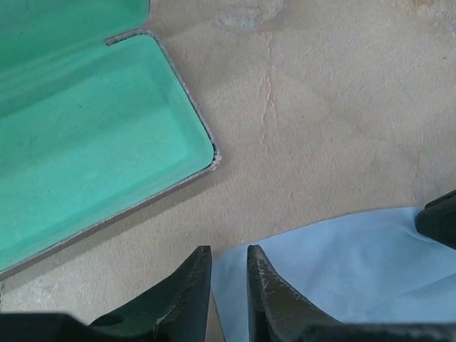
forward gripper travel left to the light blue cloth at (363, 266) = 1 centimetre
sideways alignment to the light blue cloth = 7 centimetres right
